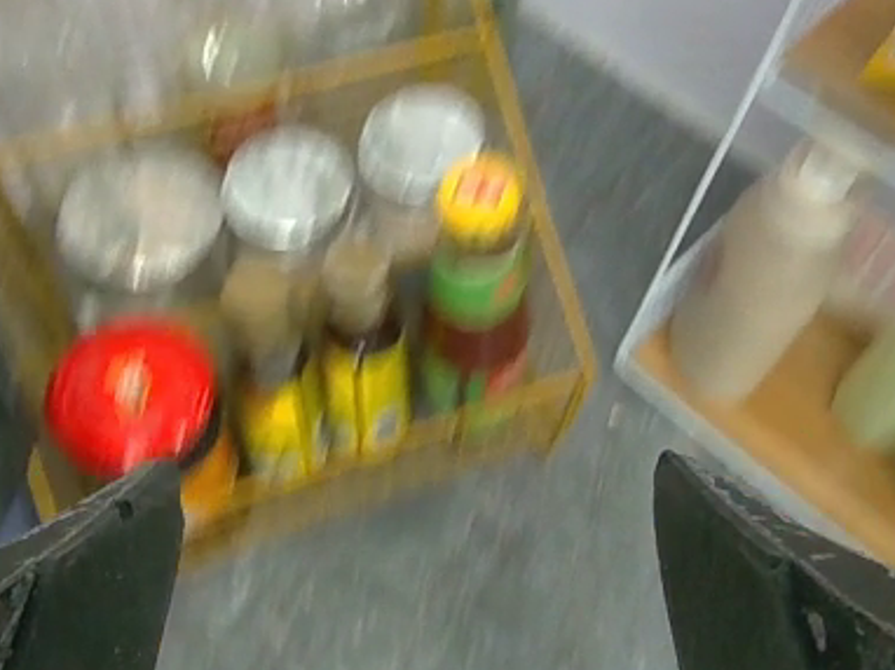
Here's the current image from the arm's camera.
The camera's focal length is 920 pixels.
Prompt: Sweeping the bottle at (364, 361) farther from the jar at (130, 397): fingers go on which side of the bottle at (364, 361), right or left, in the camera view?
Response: left

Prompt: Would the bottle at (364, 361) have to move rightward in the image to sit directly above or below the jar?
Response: no

